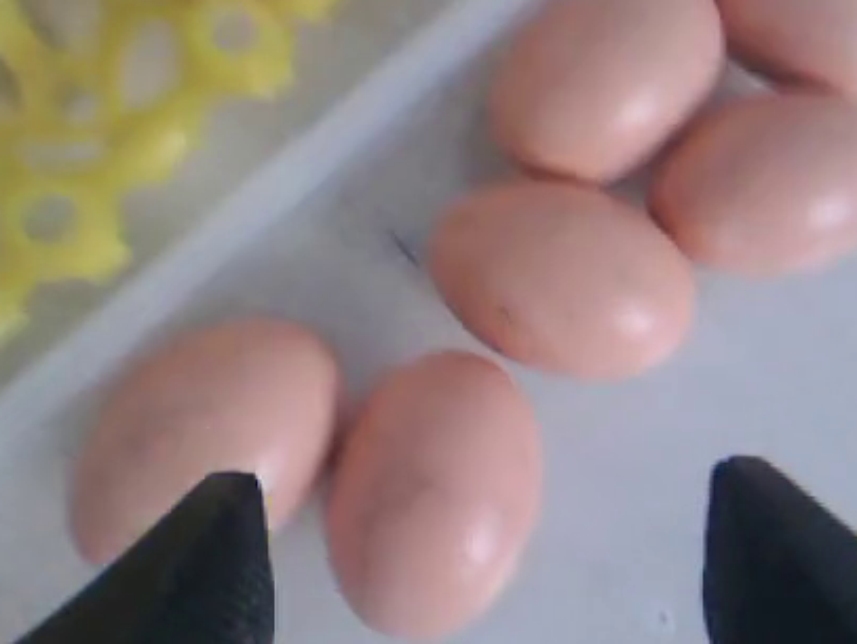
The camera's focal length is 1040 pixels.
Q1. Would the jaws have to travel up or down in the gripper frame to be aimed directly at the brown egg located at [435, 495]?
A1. down

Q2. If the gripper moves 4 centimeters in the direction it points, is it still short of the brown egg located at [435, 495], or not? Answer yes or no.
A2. yes

